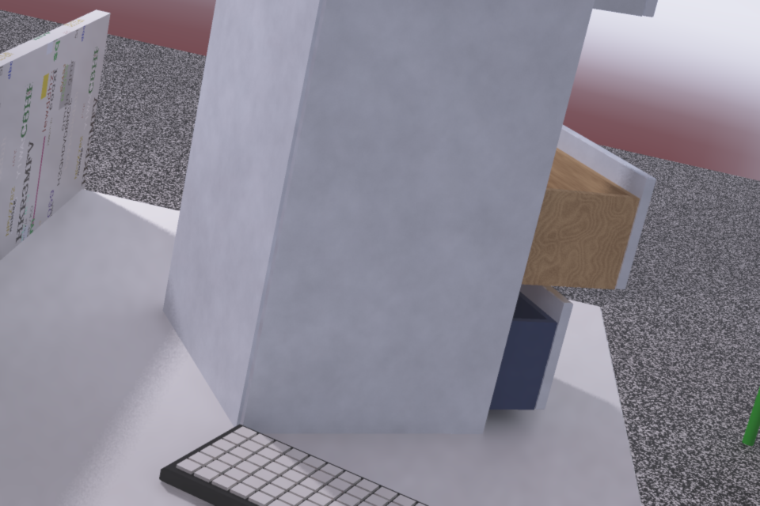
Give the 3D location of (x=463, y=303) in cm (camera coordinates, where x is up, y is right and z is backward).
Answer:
(-5.0, 8.4, -137.7)

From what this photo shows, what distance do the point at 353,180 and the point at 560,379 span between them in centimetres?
48.6

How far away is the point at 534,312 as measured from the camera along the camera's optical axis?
149.2 centimetres

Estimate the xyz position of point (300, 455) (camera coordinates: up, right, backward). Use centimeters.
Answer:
(-18.9, -7.4, -127.8)

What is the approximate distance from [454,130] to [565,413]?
16.14 inches

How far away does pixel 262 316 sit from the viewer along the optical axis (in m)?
1.299

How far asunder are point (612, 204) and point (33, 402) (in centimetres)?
61.8

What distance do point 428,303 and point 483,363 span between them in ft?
0.334

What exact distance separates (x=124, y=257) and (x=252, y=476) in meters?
0.575

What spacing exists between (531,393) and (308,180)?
1.281ft

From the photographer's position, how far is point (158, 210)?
1.923 metres

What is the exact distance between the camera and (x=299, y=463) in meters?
1.262

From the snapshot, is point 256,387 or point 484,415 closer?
point 256,387

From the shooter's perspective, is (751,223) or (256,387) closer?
(256,387)

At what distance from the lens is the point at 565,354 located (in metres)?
1.723

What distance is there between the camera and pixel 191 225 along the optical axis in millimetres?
1505

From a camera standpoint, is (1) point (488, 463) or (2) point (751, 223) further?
(2) point (751, 223)

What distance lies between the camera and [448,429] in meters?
1.429

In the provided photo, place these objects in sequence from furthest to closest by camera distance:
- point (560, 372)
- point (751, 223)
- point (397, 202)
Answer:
point (751, 223)
point (560, 372)
point (397, 202)

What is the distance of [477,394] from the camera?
142.6cm

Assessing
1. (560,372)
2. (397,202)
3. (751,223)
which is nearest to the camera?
(397,202)

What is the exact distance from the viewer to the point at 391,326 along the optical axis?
1.354 metres

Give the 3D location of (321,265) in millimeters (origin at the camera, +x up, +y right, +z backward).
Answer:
(-12, -55, -1298)
